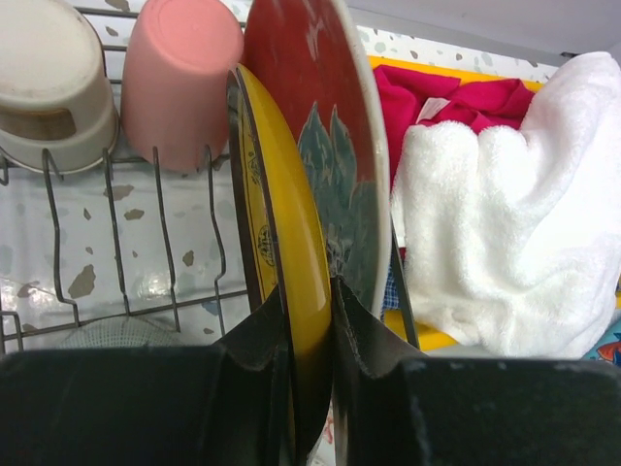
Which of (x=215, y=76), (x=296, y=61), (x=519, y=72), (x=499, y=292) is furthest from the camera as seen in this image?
(x=519, y=72)

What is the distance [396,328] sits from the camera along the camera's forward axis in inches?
12.61

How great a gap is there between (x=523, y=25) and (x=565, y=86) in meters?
0.233

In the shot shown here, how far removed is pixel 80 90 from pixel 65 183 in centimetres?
10.8

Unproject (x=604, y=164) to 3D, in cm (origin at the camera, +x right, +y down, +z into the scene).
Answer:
(24.6, -6.4, 32.5)

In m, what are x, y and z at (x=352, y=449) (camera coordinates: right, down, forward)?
(0.006, 0.039, 0.070)

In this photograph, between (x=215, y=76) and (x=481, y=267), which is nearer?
(x=215, y=76)

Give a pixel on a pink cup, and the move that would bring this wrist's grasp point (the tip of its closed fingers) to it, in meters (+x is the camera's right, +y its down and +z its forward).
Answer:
(179, 83), offset (-0.071, -0.099, 0.049)

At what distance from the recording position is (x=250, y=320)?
0.318 ft

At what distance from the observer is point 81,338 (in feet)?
0.739

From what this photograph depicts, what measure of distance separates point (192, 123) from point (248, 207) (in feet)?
0.232

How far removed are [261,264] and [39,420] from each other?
0.585 feet

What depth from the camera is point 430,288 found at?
1.044 ft

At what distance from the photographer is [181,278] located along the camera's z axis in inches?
11.63

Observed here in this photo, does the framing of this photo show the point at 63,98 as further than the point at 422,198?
No

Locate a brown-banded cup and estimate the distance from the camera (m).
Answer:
(49, 87), 0.184 m

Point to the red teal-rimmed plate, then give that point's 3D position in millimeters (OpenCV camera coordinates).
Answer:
[315,116], at (-1, -52, 164)

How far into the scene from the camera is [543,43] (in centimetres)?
53.3

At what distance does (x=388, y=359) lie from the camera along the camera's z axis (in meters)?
0.071

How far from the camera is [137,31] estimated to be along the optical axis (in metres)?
0.189

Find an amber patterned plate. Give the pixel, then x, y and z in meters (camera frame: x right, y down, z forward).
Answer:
(291,243), at (-0.007, 0.001, 0.099)
